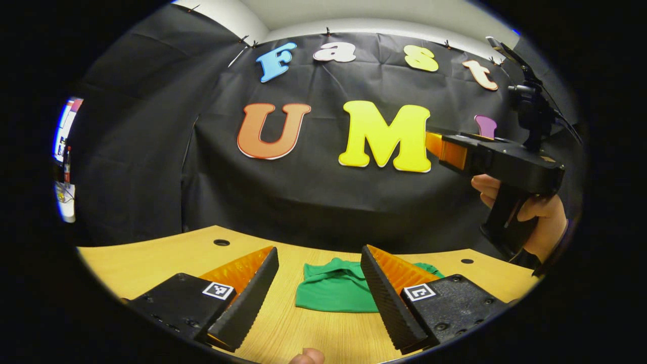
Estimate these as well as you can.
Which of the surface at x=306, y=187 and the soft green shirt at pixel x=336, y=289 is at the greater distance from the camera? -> the surface at x=306, y=187
